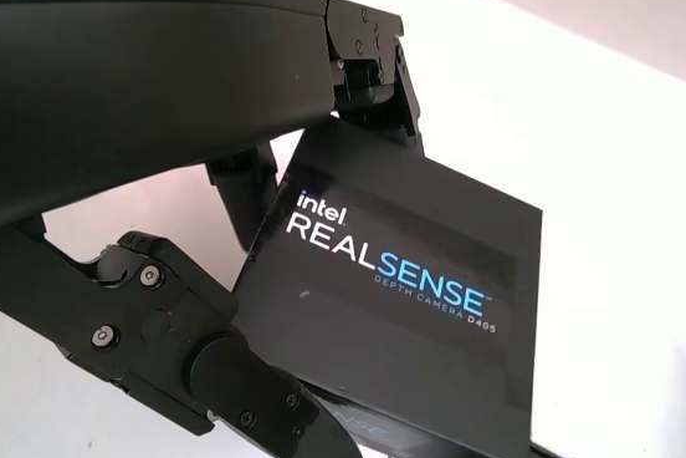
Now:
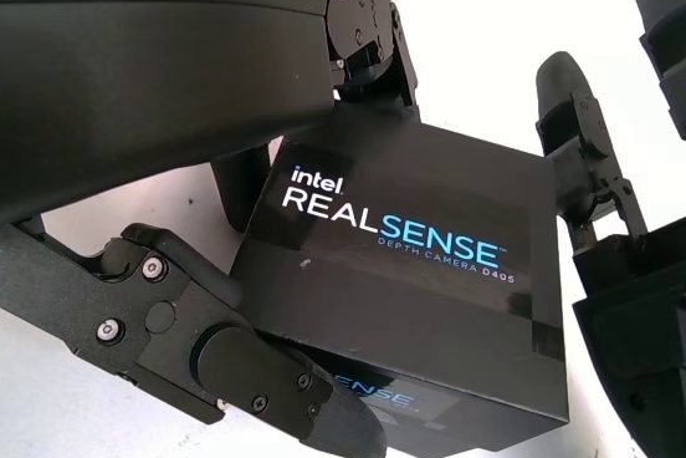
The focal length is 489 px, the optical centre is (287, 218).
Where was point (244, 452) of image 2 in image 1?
out of view
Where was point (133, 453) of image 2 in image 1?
out of view
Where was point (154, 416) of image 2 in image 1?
out of view
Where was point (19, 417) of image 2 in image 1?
out of view
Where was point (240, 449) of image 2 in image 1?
out of view
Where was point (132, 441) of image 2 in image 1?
out of view
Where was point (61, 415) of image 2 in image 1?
out of view
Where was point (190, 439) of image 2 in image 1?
out of view
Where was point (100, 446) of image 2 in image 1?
out of view
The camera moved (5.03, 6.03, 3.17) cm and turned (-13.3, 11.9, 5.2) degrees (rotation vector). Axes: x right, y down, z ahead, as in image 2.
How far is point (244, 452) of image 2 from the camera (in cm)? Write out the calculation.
Same point in image 1: out of view, so can't triangulate
Depth by eye ~ 15.8 cm
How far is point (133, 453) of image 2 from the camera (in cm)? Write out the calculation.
Same point in image 1: out of view, so can't triangulate
Depth by eye ~ 14.7 cm
